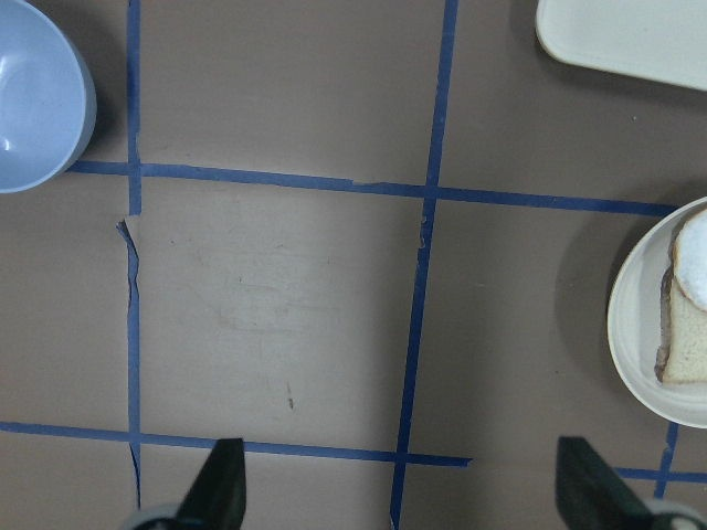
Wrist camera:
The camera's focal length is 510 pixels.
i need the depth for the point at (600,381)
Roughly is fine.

About 448 mm.

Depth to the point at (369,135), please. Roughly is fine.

About 407 mm.

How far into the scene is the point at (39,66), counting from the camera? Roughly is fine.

About 390 mm.

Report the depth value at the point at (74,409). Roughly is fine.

About 452 mm.

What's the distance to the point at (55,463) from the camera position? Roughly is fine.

About 463 mm.

